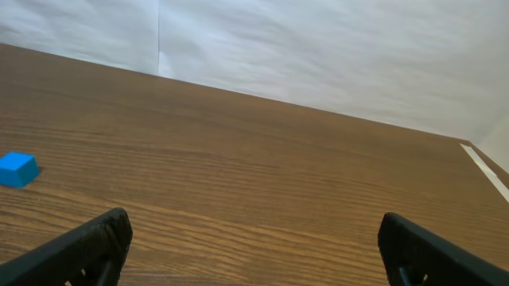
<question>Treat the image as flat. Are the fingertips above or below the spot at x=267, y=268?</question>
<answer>above</answer>
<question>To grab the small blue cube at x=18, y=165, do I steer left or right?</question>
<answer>left</answer>
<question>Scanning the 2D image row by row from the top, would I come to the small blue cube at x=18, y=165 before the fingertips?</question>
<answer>yes</answer>
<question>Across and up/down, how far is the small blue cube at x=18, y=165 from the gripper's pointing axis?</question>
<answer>left by 25.9 centimetres and down by 7.9 centimetres</answer>
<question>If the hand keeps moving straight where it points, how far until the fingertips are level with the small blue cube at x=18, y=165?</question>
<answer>15.9 centimetres</answer>
